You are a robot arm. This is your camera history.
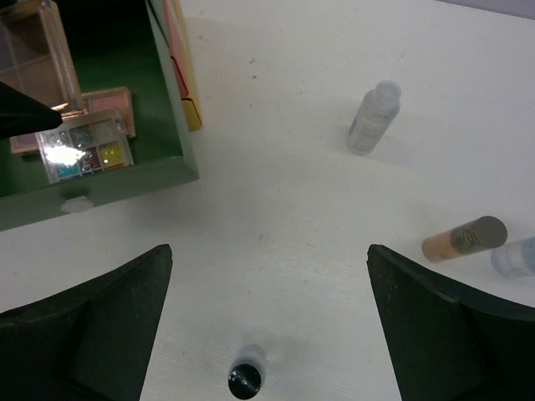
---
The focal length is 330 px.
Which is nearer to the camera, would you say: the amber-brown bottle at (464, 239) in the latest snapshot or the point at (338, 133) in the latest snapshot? The amber-brown bottle at (464, 239) in the latest snapshot.
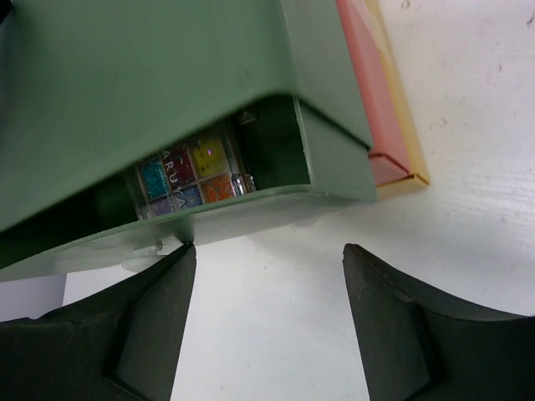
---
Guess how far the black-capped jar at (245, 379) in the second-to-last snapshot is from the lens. 28.1 centimetres.
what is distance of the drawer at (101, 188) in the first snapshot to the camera 24.2 centimetres.
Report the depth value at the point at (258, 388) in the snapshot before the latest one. 28.2 centimetres.
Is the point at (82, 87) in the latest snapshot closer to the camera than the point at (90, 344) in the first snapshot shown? No.
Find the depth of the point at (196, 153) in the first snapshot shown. 44.1 centimetres.
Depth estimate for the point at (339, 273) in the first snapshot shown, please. 39.6 centimetres.
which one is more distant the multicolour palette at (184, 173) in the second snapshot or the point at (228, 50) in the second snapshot The multicolour palette at (184, 173) in the second snapshot.
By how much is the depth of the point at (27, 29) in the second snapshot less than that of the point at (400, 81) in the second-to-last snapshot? 33.0 centimetres.
